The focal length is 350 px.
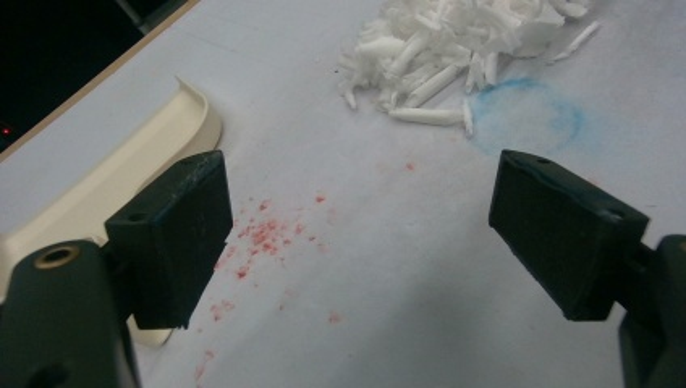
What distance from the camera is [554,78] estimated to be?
16.2 centimetres

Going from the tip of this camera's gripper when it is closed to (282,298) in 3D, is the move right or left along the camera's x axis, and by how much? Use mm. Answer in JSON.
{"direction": "left", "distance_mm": 31}

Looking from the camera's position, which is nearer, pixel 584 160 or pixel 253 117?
pixel 584 160

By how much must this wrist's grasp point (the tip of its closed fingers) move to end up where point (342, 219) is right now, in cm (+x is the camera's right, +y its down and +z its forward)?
(-0.5, 1.6, 5.4)

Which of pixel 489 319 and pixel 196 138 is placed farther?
pixel 196 138

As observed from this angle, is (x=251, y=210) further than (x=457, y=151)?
Yes

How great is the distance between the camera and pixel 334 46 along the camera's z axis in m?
0.243

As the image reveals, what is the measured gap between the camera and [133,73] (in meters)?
0.350

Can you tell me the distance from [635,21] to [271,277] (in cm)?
20.6

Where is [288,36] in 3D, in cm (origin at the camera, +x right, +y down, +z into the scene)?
(-4.3, -12.5, 27.6)

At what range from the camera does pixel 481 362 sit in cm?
11.2

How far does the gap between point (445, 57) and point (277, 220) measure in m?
0.123

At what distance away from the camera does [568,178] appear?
82mm

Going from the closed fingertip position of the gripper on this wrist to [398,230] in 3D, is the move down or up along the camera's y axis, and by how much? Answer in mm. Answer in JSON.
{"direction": "down", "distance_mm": 20}

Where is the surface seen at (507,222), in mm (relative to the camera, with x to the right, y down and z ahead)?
(46, 8, 98)

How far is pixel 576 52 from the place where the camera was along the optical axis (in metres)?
0.166

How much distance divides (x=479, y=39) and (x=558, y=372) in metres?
0.153

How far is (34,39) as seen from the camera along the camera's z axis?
1.312 m

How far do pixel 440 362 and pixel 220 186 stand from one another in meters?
0.090

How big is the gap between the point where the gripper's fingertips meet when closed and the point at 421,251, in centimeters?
4.9

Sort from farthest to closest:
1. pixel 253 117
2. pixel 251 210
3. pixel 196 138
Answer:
pixel 253 117 > pixel 196 138 > pixel 251 210

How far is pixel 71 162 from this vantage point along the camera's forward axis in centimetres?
29.2

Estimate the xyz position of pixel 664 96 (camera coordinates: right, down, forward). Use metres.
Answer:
(0.127, -0.039, 0.139)

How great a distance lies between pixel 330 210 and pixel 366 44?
0.319ft

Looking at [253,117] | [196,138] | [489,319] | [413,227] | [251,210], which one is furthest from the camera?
[253,117]

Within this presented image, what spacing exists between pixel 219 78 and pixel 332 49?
0.098m

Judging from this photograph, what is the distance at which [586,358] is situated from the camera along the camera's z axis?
103mm
